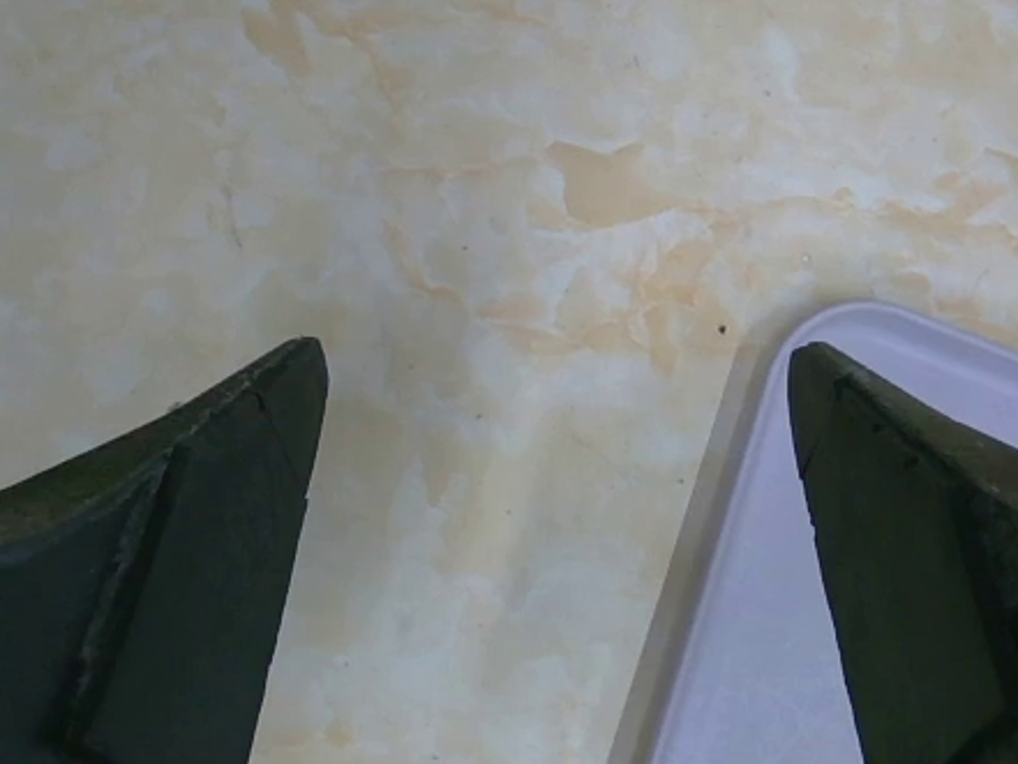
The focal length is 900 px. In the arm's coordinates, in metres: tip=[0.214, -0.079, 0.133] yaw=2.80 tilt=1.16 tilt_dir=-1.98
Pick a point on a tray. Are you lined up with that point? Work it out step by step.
Tray: pixel (758, 716)
Going straight down, the gripper lands at: (498, 432)
Offset right in the image: about 0.074 m
Offset up in the image: about -0.079 m
Image right, in the arm's axes = (cos(yaw), sin(yaw)) = (cos(2.80), sin(2.80)) = (-0.942, 0.335)
Image up, in the arm's axes = (-sin(yaw), cos(yaw)) = (-0.335, -0.942)
Move = offset right * image right + offset up * image up = 0.074 * (-0.942, 0.335) + (-0.079) * (-0.335, -0.942) = (-0.043, 0.099) m
Target = tip + move = (0.214, -0.079) + (-0.043, 0.099) = (0.171, 0.020) m
Distance to move = sqrt((-0.043)^2 + 0.099^2) = 0.108 m
Lined up (within 0.02 m)? 0.108 >= 0.02, so no
